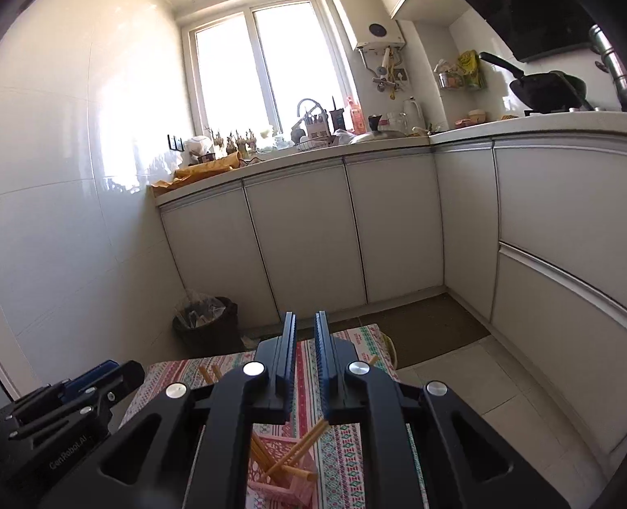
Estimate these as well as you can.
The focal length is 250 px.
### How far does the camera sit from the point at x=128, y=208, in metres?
0.705m.

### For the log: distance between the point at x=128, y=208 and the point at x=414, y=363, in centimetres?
117.0cm.

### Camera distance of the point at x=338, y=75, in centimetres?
134.1cm.

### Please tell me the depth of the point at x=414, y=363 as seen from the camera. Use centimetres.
79.2cm.

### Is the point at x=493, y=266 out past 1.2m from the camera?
No.

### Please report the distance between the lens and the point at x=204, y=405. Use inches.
2.5in.

